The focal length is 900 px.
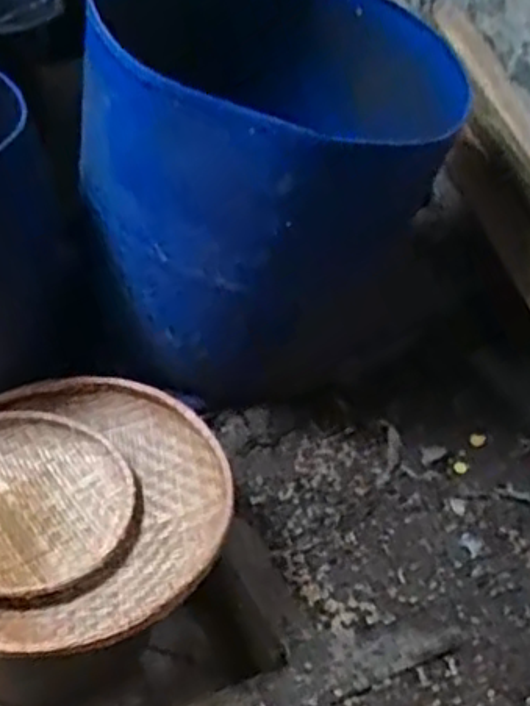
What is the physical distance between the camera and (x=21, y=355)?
162.0cm

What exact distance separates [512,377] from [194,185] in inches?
32.87

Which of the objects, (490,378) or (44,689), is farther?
(490,378)

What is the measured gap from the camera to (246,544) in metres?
1.60

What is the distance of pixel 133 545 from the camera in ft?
4.68

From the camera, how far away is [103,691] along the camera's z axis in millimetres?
1504

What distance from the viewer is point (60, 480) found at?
5.132 feet

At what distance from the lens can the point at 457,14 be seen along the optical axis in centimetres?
202.1

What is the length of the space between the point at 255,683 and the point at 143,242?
75.6cm

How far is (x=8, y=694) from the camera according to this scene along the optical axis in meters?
1.49

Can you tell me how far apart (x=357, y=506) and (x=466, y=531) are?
8.27 inches

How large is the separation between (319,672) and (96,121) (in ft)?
3.22

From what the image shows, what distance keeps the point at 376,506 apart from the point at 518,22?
103.9 cm

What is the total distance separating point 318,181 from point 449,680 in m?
0.83

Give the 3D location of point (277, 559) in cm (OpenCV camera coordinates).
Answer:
(2.2, 37.0, 158.9)

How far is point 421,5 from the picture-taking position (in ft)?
6.88

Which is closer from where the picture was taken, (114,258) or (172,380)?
(114,258)

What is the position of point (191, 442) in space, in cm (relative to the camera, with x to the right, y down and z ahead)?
(-12.6, 15.4, 153.2)

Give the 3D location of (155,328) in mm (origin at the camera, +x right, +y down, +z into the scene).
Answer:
(-201, -44, 1646)

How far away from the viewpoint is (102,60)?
4.719ft

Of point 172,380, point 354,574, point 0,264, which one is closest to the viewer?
point 0,264

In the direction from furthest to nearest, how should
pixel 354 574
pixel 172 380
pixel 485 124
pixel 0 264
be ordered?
pixel 485 124, pixel 172 380, pixel 354 574, pixel 0 264
